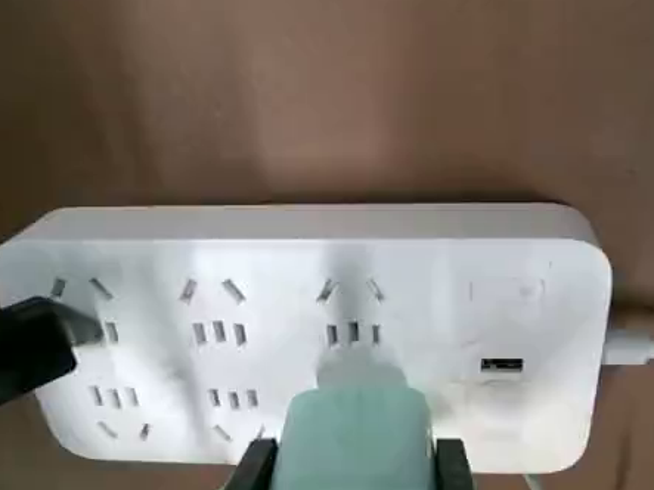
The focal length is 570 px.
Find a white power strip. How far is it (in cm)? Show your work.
Location: (231, 309)
Endpoints: (105, 337), (603, 337)
Apparent size = 603 - 105 = 498 px
Actual size ≈ 15.0 cm
Distance = focal length · actual size / apparent size = 570 · 15.0 / 498 = 17.2 cm
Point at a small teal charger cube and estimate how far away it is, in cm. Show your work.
Location: (355, 449)
Endpoints: (271, 485), (433, 481)
Apparent size = √((433 - 271)² + (485 - 481)²) = 162 px
Actual size ≈ 3.7 cm
Distance = focal length · actual size / apparent size = 570 · 3.7 / 162 = 13.0 cm
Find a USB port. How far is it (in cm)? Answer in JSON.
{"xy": [489, 365], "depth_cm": 17.1}
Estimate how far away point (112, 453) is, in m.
0.199
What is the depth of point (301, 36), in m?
0.159
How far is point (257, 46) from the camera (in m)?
0.161
